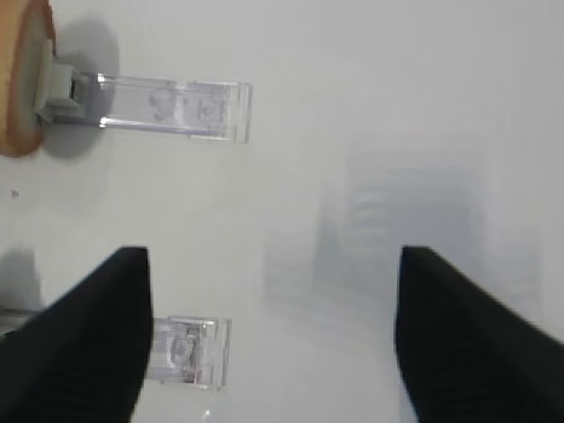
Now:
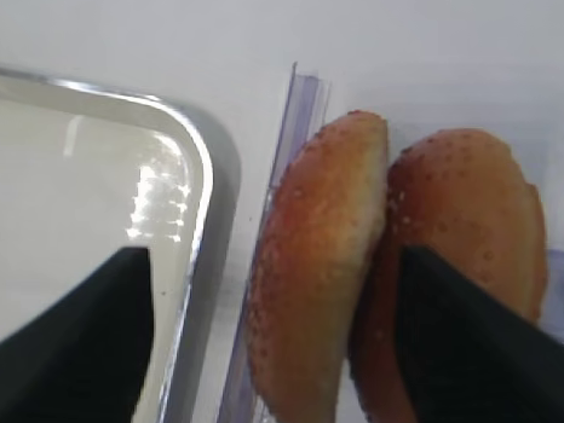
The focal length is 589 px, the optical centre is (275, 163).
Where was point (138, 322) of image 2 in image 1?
on the gripper
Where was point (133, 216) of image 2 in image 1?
out of view
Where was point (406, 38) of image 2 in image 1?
out of view
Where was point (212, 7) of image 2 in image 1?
out of view
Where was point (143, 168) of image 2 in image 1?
out of view
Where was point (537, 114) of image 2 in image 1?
[128, 3]
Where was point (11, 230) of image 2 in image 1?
out of view
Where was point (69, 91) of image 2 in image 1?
out of view
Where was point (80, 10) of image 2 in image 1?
out of view
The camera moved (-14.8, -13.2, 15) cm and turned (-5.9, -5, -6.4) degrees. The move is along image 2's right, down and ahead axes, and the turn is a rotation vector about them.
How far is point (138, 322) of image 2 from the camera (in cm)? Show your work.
In image 1: it moves with the camera, so can't triangulate
Depth ≈ 9.9 cm
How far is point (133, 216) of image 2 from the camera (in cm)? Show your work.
In image 1: out of view, so can't triangulate
Depth ≈ 23.2 cm
